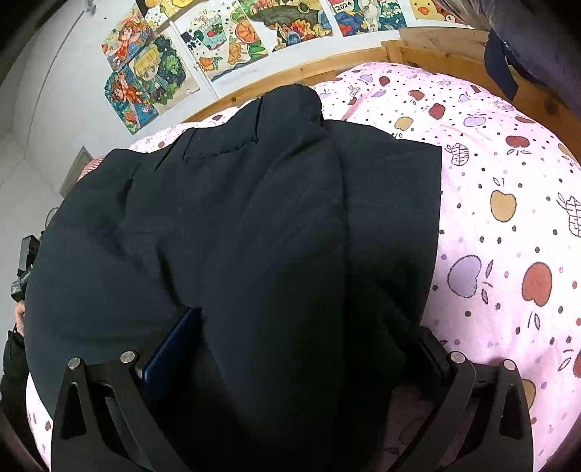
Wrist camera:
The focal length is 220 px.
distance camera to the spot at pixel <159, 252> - 13.2 cm
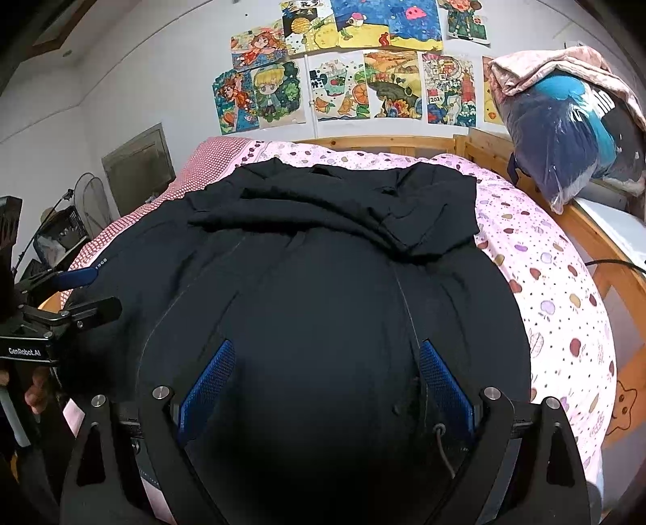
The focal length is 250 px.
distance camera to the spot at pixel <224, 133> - 117.7 cm
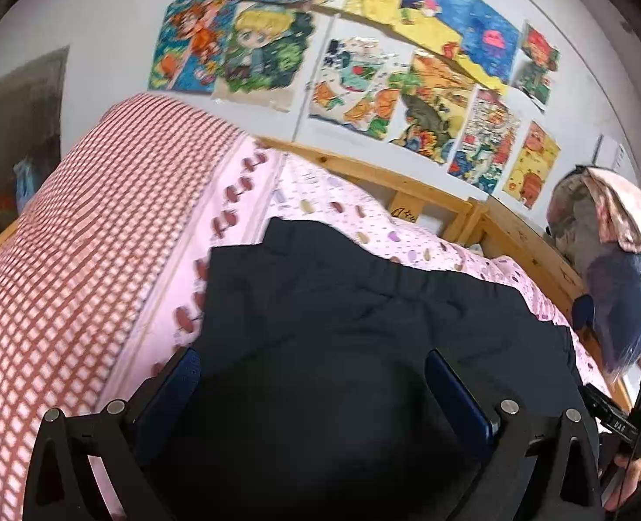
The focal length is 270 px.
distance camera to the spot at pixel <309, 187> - 34.1 cm
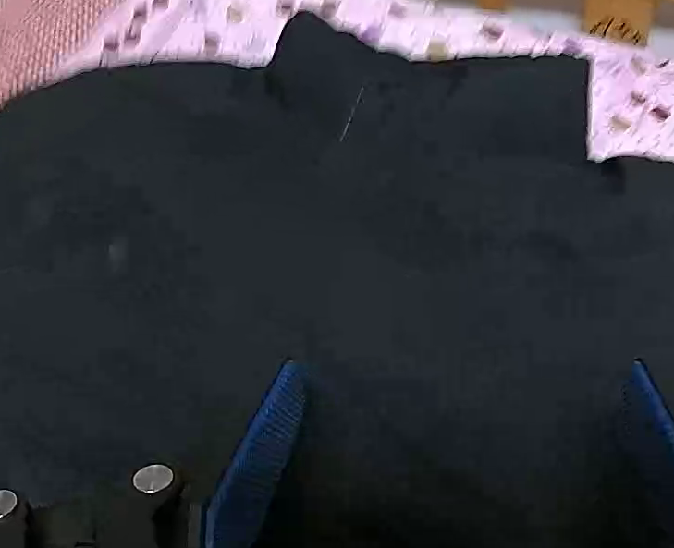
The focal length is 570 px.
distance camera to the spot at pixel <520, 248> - 23.8 cm
